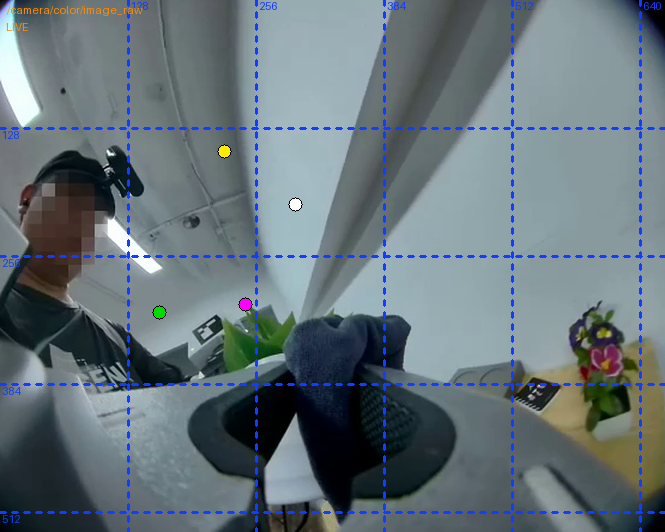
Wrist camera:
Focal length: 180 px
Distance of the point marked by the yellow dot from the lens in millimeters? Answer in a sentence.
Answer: From the viewpoint of this photo, the point marked by the yellow dot is 1468 mm away.
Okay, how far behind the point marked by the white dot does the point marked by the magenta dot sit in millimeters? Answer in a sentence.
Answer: Along the depth axis, the point marked by the magenta dot lies beyond the point marked by the white dot by 2003 mm.
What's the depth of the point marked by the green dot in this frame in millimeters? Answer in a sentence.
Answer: In camera coordinates, the point marked by the green dot has a depth of 2437 mm.
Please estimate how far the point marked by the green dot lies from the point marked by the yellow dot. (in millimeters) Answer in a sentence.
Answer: The distance separating the point marked by the green dot and the point marked by the yellow dot is roughly 3001 mm.
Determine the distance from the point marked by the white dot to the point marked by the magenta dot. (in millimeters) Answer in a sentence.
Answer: The point marked by the white dot and the point marked by the magenta dot are 2574 mm apart.
